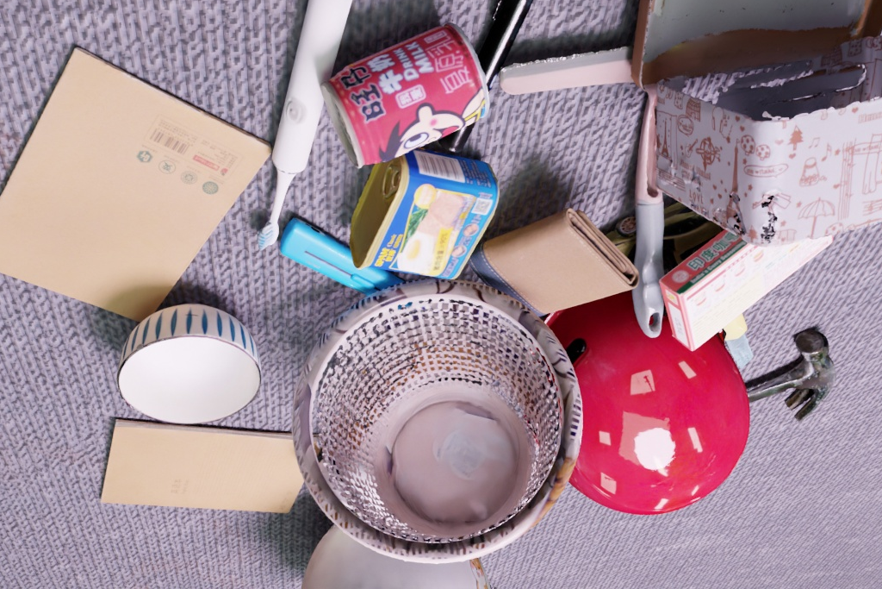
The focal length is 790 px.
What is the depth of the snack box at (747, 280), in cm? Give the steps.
Edges: (684, 346), (829, 236)
Physical size: about 14.7 cm
Size in pixels = sqrt((829 - 684)^2 + (346 - 236)^2) = 182 px
Distance from the camera = focal length * physical size / size in pixels = 790 * 14.7 / 182 = 63.8 cm
